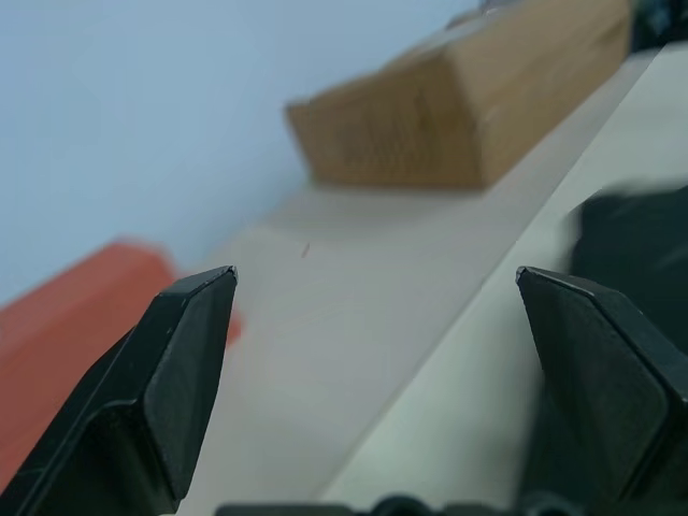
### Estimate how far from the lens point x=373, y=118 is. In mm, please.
443 mm

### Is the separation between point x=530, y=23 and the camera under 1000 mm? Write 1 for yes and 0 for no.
1

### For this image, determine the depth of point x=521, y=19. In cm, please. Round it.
40 cm

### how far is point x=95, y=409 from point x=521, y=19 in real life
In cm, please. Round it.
47 cm

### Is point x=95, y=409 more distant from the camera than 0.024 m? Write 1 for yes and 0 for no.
1

